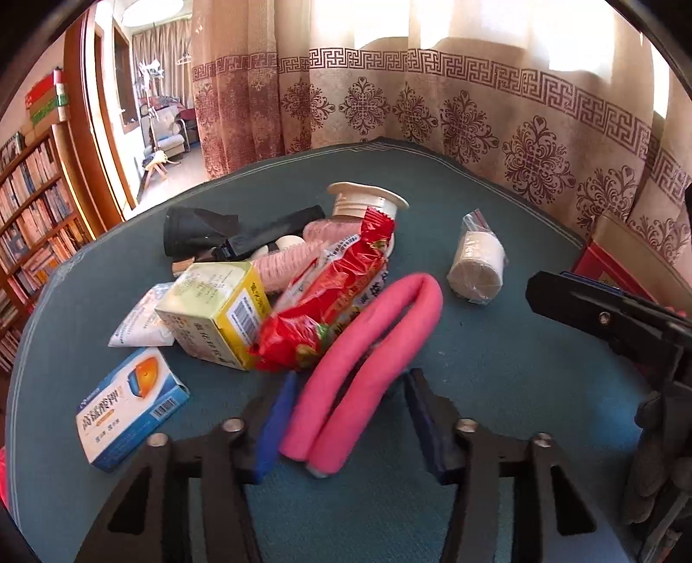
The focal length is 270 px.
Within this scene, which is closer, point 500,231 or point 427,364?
point 427,364

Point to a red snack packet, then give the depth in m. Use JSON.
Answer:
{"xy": [329, 303], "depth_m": 0.127}

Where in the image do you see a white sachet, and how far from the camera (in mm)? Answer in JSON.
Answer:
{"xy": [143, 321], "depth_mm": 135}

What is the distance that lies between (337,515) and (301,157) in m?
0.515

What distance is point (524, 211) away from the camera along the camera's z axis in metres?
0.289

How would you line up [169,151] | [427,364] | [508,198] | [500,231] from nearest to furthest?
[427,364] < [500,231] < [508,198] < [169,151]

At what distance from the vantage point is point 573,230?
0.273 m

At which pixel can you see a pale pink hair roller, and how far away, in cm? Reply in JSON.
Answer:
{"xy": [286, 264], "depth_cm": 16.3}

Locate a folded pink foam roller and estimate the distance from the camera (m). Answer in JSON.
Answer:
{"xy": [368, 368], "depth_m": 0.103}

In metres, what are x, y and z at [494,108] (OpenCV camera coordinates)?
(0.224, -0.304, 0.282)

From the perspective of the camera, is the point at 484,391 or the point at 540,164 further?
the point at 540,164

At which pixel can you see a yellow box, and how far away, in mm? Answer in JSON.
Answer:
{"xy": [221, 312], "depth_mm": 115}

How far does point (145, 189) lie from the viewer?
2267 mm

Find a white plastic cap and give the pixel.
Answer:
(368,202)

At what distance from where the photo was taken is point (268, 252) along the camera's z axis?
18.5 centimetres

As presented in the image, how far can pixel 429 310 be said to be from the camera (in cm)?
11.7

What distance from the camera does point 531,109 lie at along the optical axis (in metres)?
0.220

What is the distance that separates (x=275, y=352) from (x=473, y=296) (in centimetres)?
13.4

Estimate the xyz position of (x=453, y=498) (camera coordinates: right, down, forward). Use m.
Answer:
(0.049, 0.093, 0.095)

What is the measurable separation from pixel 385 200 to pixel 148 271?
245 millimetres

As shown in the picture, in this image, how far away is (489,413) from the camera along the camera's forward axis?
12.4 cm

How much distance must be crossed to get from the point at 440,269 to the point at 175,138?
14.382 feet

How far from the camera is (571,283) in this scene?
0.080 metres
